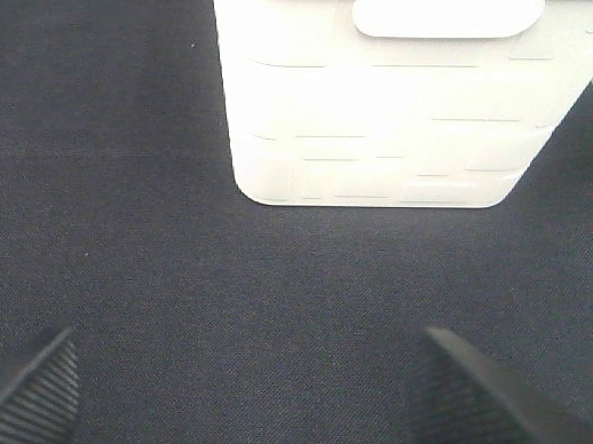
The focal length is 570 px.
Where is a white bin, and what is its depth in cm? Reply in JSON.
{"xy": [394, 103], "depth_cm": 32.8}
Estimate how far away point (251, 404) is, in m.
0.328
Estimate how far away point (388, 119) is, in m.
0.339
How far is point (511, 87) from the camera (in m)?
0.316
